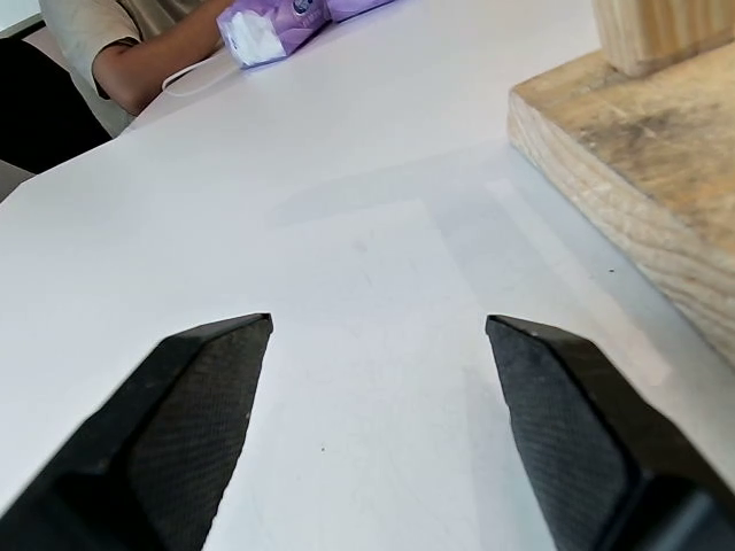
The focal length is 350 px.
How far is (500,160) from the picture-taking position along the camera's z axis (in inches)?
6.26

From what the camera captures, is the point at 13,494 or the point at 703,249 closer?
the point at 703,249

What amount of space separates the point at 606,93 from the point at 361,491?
0.16m

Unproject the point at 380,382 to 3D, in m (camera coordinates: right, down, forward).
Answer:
(0.002, 0.027, 0.115)

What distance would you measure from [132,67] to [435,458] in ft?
2.48

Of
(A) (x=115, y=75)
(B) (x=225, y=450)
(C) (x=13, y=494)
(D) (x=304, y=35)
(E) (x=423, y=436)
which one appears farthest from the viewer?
(A) (x=115, y=75)

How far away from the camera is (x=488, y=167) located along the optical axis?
159mm

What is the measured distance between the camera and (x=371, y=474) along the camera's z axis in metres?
0.10

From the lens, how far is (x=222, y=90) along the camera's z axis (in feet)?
1.41

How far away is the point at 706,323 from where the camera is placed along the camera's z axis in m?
0.09

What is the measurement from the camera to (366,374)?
0.12m

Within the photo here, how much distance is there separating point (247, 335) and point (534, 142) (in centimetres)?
13.8

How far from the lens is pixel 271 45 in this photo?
0.42 meters

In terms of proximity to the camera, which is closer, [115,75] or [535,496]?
[535,496]

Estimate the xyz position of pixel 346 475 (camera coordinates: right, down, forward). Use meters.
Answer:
(-0.008, 0.050, 0.100)

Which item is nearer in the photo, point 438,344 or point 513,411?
point 513,411

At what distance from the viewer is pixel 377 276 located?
0.14 m

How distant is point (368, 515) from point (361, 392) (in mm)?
35

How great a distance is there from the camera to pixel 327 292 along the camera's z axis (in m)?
0.15

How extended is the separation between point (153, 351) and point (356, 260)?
9.7 cm

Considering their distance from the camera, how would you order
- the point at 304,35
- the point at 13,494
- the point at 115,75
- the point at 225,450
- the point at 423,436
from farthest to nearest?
the point at 115,75 → the point at 304,35 → the point at 13,494 → the point at 423,436 → the point at 225,450

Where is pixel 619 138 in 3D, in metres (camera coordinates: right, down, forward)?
(0.081, -0.054, 0.115)

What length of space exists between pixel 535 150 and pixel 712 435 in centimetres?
11.8
